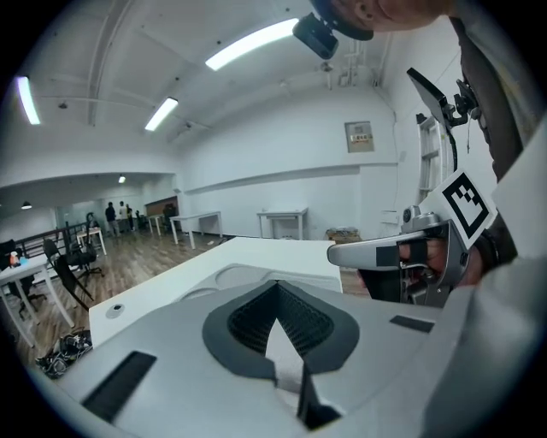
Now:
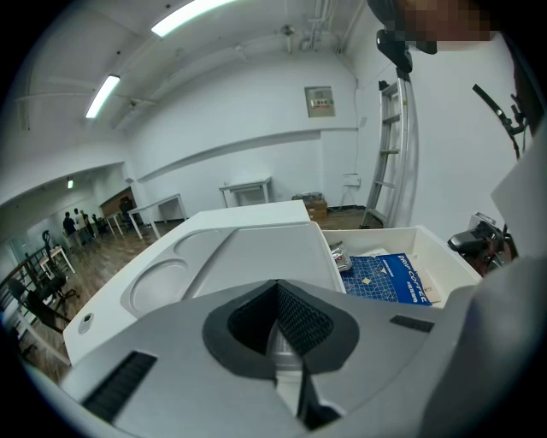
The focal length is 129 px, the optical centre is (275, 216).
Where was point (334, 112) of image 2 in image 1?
[373, 147]
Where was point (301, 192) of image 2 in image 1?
[336, 226]
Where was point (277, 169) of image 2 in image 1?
[314, 202]
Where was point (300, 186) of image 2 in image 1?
[336, 219]
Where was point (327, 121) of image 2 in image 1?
[366, 156]
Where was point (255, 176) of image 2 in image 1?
[292, 206]
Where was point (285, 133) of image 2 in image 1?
[324, 167]
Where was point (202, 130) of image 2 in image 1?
[248, 158]
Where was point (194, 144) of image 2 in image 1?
[240, 169]
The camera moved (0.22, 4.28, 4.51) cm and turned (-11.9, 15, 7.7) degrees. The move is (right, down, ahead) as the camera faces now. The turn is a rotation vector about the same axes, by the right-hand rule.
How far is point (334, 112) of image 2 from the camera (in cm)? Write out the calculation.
Match in image 1: (373, 147)
Lens distortion: too large to triangulate
Depth by eye: about 166.7 cm
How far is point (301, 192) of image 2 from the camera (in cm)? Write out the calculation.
Match in image 1: (336, 226)
Lens distortion: small
Corrected for the turn = (336, 226) rotated by (11.9, -15, -7.7) degrees = (298, 194)
Disparity in x = 298 - 301 = -3 px, too small to triangulate
Depth by eye: about 239.0 cm
